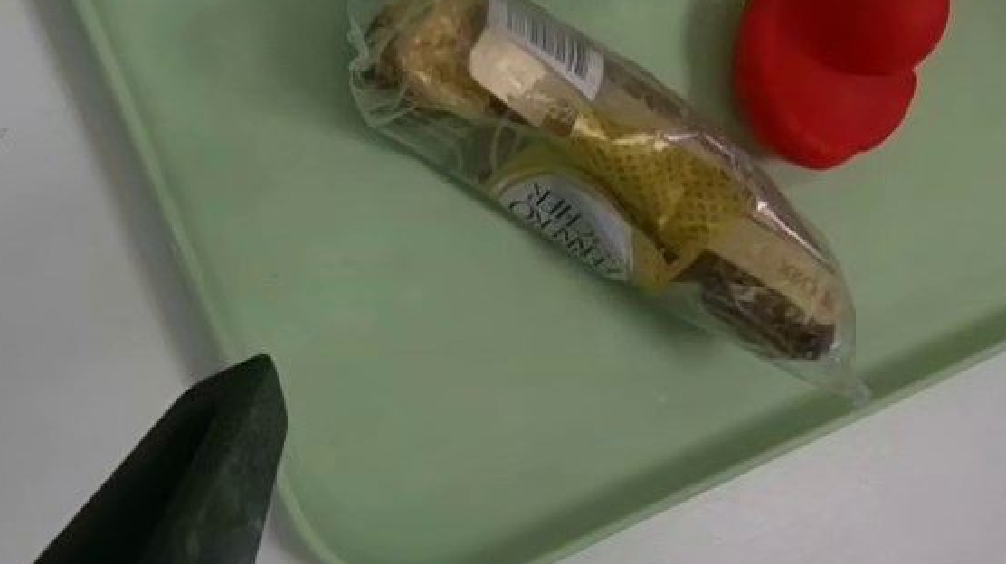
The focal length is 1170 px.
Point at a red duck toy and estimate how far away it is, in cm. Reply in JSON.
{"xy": [845, 11], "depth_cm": 24.8}
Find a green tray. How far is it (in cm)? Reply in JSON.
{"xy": [516, 405], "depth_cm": 26.2}
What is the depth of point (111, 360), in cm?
23.1
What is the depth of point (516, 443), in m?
0.263
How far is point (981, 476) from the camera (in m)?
0.317
